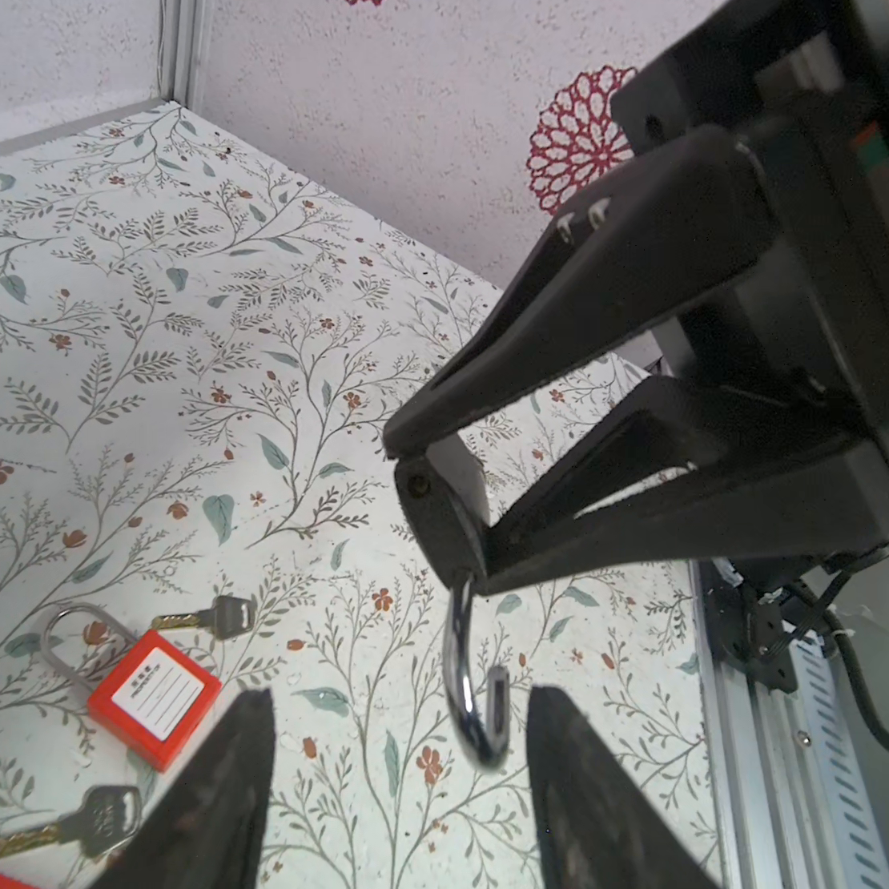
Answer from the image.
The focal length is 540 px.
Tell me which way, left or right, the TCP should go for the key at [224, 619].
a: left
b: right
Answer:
a
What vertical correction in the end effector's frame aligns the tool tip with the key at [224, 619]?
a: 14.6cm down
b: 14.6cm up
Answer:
a
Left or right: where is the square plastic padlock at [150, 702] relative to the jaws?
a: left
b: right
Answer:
a
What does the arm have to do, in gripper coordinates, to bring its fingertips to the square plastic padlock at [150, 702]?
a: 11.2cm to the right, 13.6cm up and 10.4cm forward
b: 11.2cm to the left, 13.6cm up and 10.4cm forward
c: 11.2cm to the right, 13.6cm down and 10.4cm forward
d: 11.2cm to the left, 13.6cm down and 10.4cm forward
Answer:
d
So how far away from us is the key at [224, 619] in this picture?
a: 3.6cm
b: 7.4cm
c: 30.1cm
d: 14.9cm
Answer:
c
